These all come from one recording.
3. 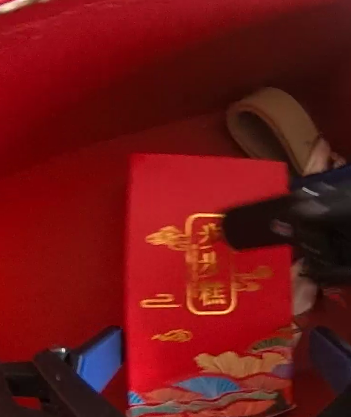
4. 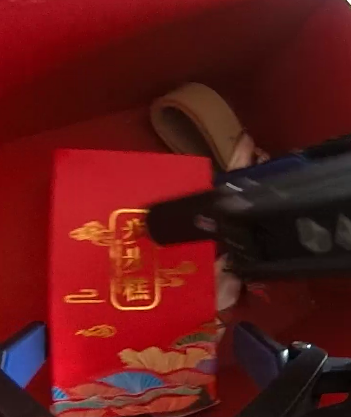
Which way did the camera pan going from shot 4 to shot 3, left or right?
left
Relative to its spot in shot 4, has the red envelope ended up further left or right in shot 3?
right
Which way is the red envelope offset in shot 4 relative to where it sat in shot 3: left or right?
left
